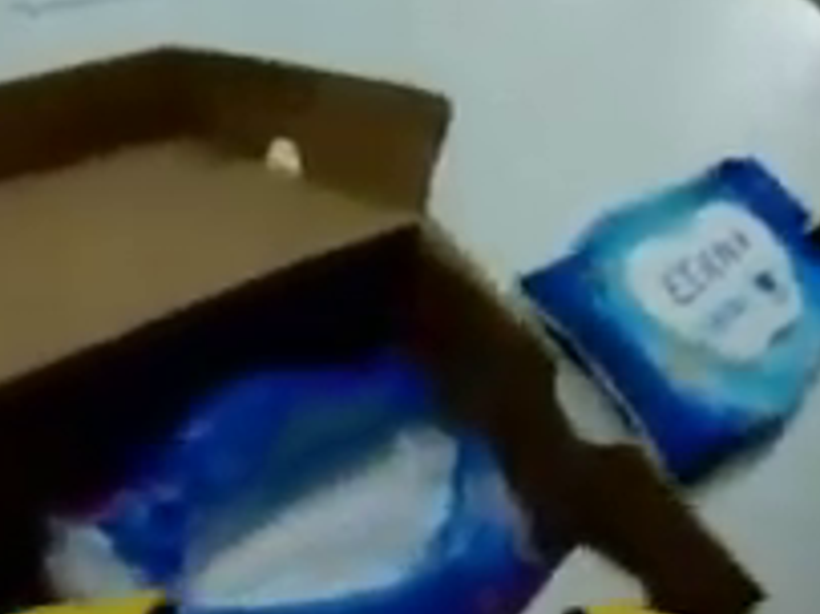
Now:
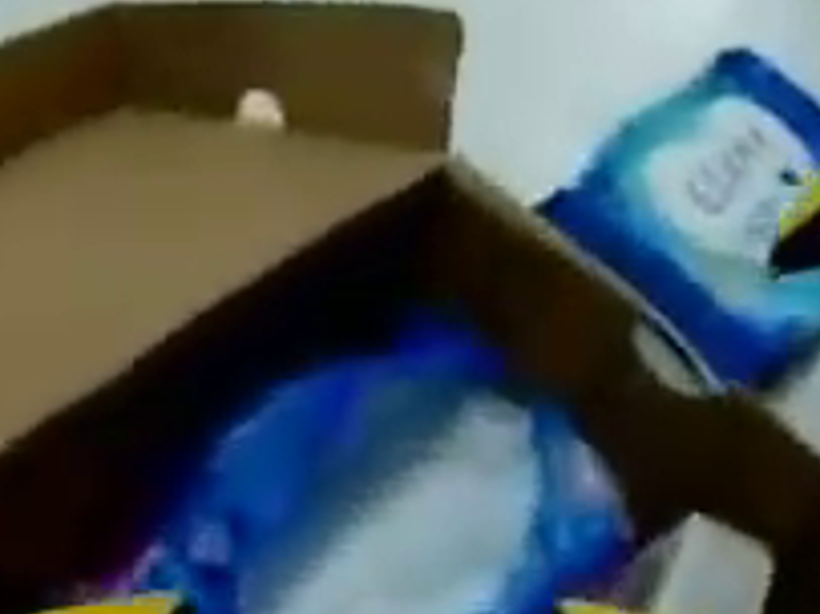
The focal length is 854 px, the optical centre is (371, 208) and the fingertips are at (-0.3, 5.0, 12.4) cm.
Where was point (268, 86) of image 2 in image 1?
[292, 137]
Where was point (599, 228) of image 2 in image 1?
[574, 303]
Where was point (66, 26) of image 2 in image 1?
[128, 60]
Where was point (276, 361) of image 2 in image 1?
[248, 359]
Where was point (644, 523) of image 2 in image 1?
[542, 547]
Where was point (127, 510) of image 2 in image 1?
[106, 456]
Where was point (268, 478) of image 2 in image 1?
[225, 453]
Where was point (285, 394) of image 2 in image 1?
[251, 387]
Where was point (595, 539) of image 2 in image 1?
[492, 550]
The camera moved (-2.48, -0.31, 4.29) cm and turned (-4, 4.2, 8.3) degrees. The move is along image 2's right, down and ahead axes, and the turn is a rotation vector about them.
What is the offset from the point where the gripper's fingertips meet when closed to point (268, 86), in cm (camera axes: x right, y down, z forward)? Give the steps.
In image 1: (292, 137)
Lens distortion: small
Without the rotation = (292, 137) rotated by (4, -4.2, -8.3) degrees = (214, 93)
Parallax in x = 214 - 268 = -54 px
Pixels from centre = 214 - 371 = -157 px
Depth = (focal length * move right - pixels from centre * move ahead) / parallax = (854 * (-2.48) - (-157) * 4.29) / (-54) = (-2117.92 - (-673.53)) / (-54) = -1444.39 / (-54) = 26.7 cm
Right of the camera = (x - centre x) * depth / focal length = (268 - 371) * 26.7 / 854 = -3.2 cm
Down from the camera = (y - centre y) * depth / focal length = (86 - 208) * 26.7 / 854 = -3.8 cm
Offset = (right, down, depth) - fingertips = (-3.2, -3.8, 26.7) - (-0.3, 5.0, 12.4) = (-2.9, -8.8, 14.3) cm
Between the fingers? no
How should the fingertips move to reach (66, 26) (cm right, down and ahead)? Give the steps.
In image 1: (128, 60)
Lens distortion: too large to triangulate
Estimated depth: about 28.9 cm
Right of the camera: about -11.0 cm
Down from the camera: about -6.6 cm
Offset = (right, down, depth) - fingertips = (-11.0, -6.6, 28.9) - (-0.3, 5.0, 12.4) = (-10.7, -11.6, 16.5) cm
Between the fingers? no
